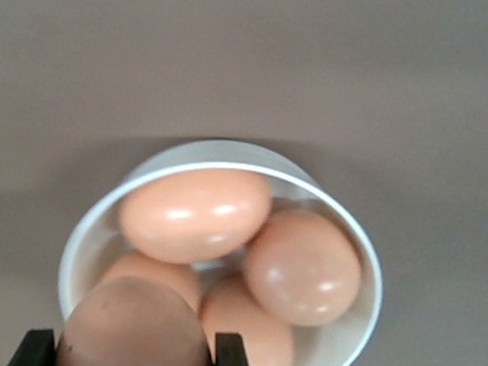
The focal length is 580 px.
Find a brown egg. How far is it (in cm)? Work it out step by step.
Location: (301, 264)
Endpoints: (258, 236), (351, 303)
Span in the image = √((351 - 258)² + (303 - 236)²) = 115 px
Real span ≈ 4.2 cm
Depth = focal length × real span / span in the image = 580 × 4.2 / 115 = 21.2 cm
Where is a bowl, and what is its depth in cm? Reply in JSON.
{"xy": [325, 348], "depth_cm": 22.5}
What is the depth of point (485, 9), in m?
0.21
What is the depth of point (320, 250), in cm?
21.1
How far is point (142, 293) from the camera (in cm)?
16.1
